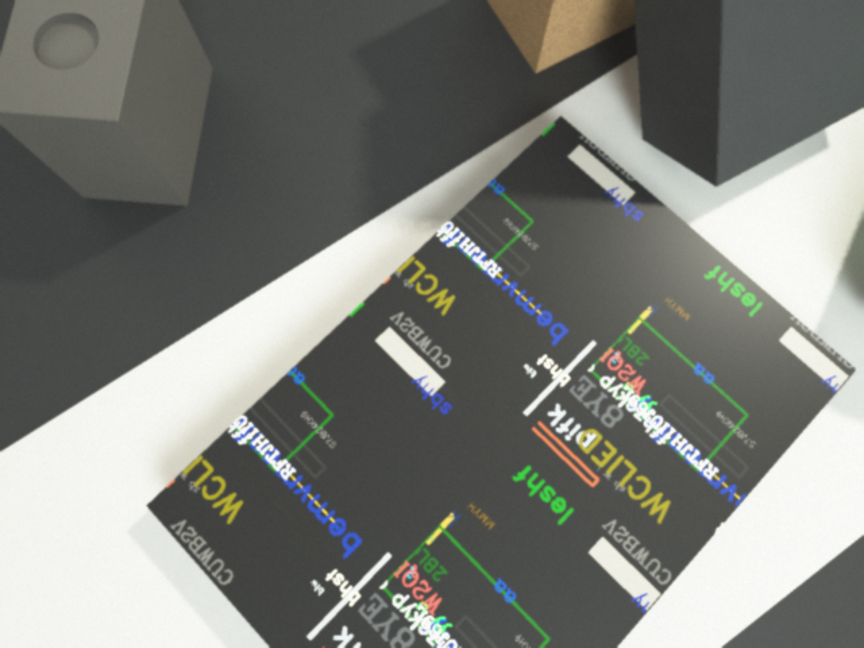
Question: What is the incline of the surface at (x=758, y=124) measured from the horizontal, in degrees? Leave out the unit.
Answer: 57

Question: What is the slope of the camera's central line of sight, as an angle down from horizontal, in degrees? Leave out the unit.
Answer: 76

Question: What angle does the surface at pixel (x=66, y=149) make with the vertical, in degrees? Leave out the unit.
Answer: 0

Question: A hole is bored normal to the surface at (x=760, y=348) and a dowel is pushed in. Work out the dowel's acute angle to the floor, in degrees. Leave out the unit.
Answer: 90

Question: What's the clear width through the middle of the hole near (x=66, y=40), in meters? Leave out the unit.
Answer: 0.022

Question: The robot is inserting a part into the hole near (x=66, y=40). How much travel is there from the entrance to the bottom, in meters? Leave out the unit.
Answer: 0.004

